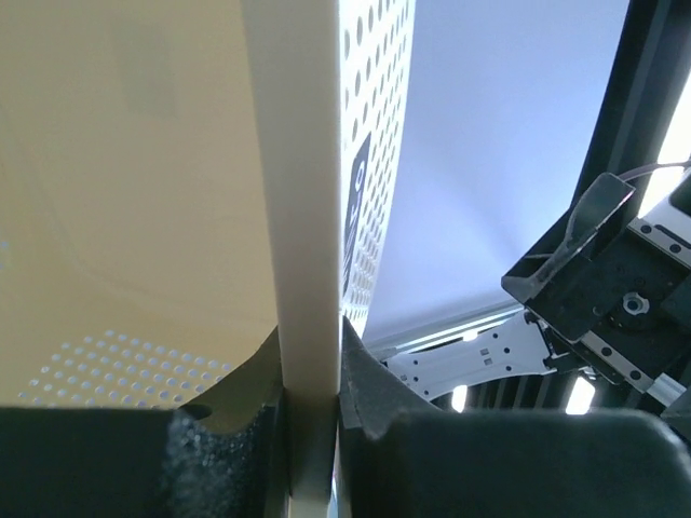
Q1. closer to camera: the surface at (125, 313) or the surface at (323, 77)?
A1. the surface at (323, 77)

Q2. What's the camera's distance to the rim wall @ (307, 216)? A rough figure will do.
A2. about 8 cm

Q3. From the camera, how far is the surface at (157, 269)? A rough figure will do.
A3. about 28 cm

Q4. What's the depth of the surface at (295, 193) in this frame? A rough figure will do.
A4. about 7 cm

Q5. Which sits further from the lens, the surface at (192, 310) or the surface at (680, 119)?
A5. the surface at (680, 119)

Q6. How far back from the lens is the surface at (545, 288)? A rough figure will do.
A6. about 32 cm

